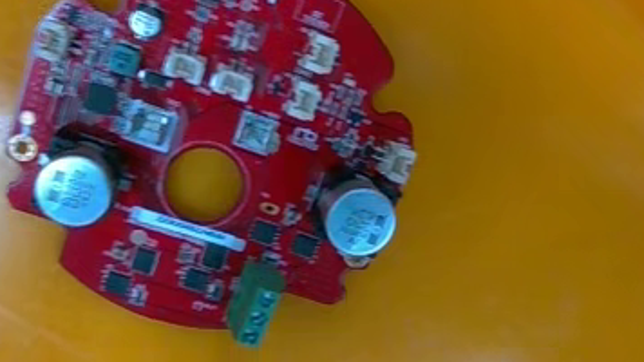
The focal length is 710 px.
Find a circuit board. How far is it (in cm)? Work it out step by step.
Location: (98, 125)
Edge pixels: (24, 86), (401, 187)
Size in the image = sqrt((401 - 24)^2 + (187 - 86)^2) = 390 px
Physical size ≈ 8.9 cm
Depth = focal length * physical size / size in the image = 710 * 8.9 / 390 = 16.2 cm
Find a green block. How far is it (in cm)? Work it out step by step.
Location: (257, 294)
Edge pixels: (237, 340), (269, 265)
Size in the image = sqrt((269 - 237)^2 + (340 - 265)^2) = 82 px
Physical size ≈ 2.0 cm
Depth = focal length * physical size / size in the image = 710 * 2.0 / 82 = 17.3 cm
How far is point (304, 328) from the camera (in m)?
0.186
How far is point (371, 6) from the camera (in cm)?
17.6
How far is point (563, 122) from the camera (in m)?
0.188
